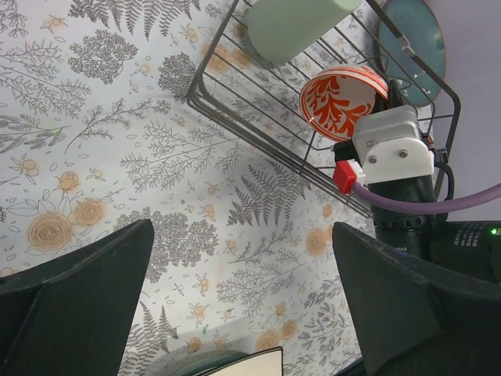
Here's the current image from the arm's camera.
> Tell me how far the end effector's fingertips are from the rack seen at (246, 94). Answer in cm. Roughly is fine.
Approx. 32 cm.
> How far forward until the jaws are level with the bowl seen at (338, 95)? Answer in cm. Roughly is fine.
Approx. 27 cm.
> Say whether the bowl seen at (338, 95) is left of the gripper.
No.
